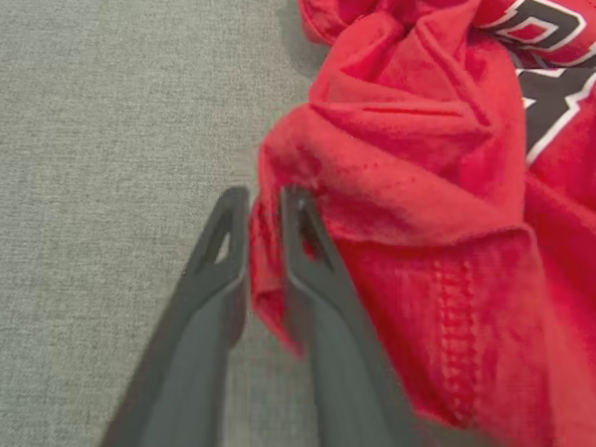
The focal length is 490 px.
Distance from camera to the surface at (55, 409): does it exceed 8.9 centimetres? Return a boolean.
True
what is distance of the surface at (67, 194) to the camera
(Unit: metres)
It's roughly 0.179 metres from the lens.
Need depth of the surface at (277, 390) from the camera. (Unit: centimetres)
About 15.7 centimetres.
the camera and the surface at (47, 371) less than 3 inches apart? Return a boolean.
False
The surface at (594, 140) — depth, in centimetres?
Roughly 16.2 centimetres from the viewpoint.
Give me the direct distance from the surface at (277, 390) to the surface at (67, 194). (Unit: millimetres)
It comes to 105 millimetres.
